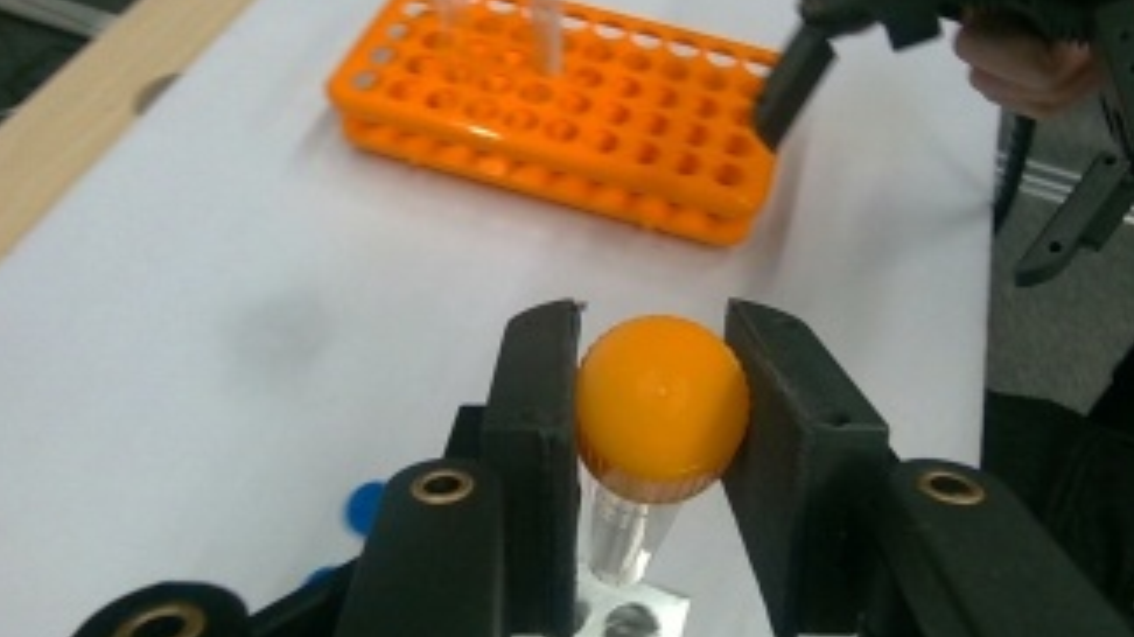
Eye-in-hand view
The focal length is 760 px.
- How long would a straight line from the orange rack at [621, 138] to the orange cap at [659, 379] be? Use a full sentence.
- Going straight from the orange rack at [621, 138] to the orange cap at [659, 379] covers 32.3 cm.
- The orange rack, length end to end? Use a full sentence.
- The estimated length of the orange rack is 23.6 cm.
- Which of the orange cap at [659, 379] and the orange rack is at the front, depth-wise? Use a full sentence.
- Comparing how far the orange cap at [659, 379] and the orange rack are from the camera, the nearer is the orange cap.
